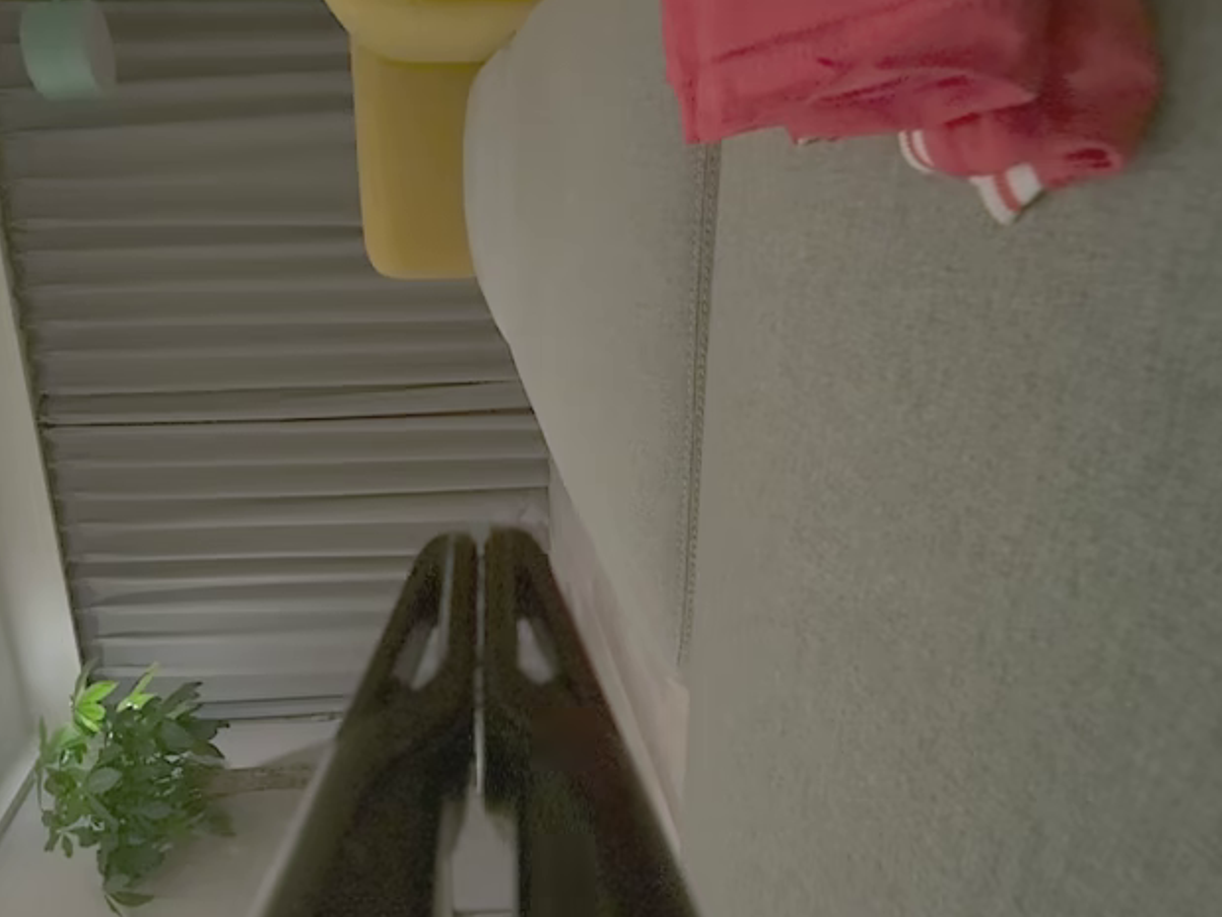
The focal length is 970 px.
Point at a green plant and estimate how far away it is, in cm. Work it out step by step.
Pixel: (131, 760)
Edge pixels: (40, 806), (210, 782)
Apparent span = √((210 − 40)² + (806 − 782)²) = 172 px
Real span ≈ 58.3 cm
Depth = focal length × real span / apparent span = 970 × 58.3 / 172 = 328.8 cm
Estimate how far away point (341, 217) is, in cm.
363.4
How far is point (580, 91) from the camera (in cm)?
76.8
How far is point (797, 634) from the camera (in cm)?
28.6
